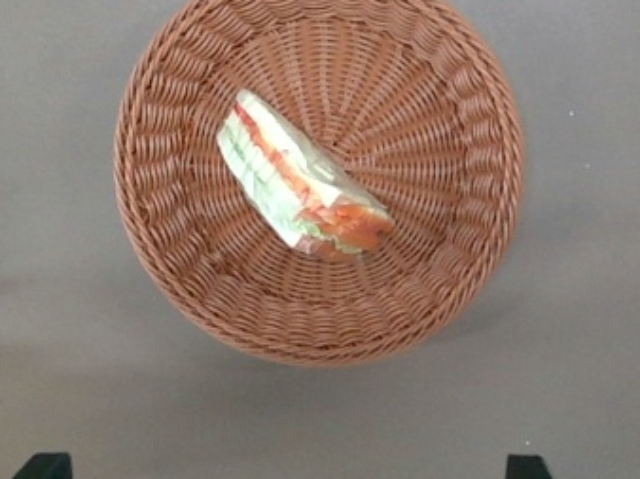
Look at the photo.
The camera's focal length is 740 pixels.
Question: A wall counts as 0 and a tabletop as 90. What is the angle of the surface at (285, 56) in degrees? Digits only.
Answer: 85

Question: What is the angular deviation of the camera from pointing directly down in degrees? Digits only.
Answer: 12

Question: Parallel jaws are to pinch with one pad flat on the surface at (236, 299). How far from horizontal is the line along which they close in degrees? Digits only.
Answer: 35

